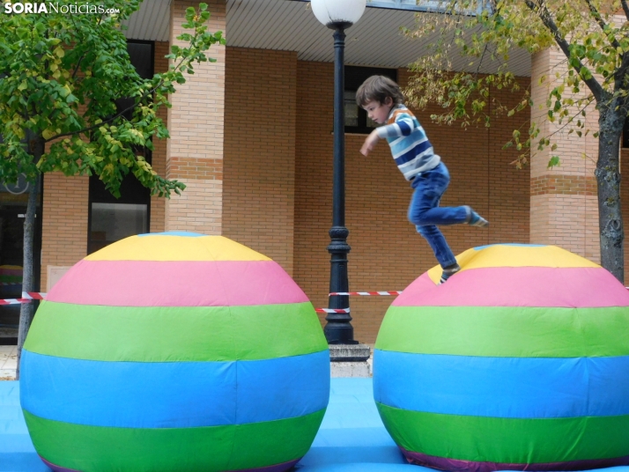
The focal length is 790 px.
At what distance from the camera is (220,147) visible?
540 inches

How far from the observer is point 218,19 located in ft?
45.1

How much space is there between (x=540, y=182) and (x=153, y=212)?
303 inches

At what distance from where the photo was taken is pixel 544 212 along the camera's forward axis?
1498 centimetres

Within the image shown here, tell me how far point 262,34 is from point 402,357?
1192cm

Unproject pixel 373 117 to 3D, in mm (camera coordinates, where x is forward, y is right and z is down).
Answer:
(5602, 423, -843)

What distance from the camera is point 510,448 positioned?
178 inches

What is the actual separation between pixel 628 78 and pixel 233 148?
8.67 m

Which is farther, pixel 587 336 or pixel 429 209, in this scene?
pixel 429 209

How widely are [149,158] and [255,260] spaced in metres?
11.8

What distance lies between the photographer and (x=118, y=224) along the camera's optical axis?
1605cm

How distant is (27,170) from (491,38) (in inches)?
255

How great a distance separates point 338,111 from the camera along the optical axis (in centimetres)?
1102

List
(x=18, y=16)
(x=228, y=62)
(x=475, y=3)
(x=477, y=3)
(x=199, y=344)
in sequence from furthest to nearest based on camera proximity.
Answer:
(x=228, y=62), (x=477, y=3), (x=475, y=3), (x=18, y=16), (x=199, y=344)

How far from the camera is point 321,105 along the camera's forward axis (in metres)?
17.6

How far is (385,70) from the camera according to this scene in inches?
714

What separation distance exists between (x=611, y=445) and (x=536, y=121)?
11219mm

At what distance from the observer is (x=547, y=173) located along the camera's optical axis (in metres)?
14.9

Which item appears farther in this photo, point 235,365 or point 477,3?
point 477,3

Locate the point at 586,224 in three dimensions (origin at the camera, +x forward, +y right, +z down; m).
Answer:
(15.05, 5.20, -0.21)

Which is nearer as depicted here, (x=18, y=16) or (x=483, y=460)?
(x=483, y=460)

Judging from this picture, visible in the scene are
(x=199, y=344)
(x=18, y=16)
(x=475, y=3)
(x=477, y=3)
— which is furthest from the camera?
(x=477, y=3)

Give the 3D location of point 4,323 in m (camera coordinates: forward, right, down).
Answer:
(15.37, -6.05, 1.71)
